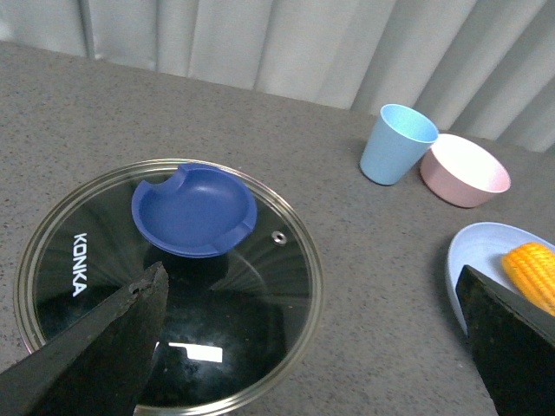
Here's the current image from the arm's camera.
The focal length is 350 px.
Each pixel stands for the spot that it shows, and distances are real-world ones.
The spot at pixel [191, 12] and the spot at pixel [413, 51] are 0.32 m apart.
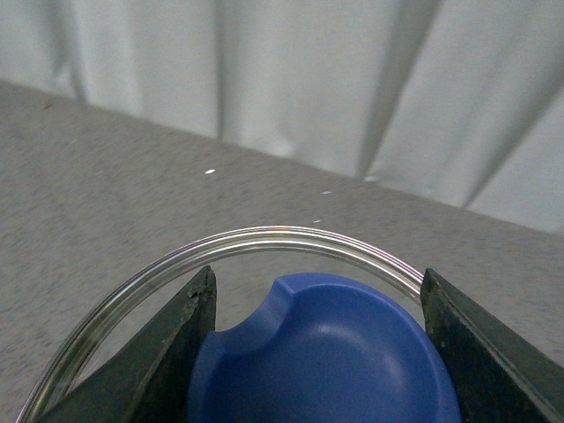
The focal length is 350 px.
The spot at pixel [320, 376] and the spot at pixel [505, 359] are 0.04 m apart.
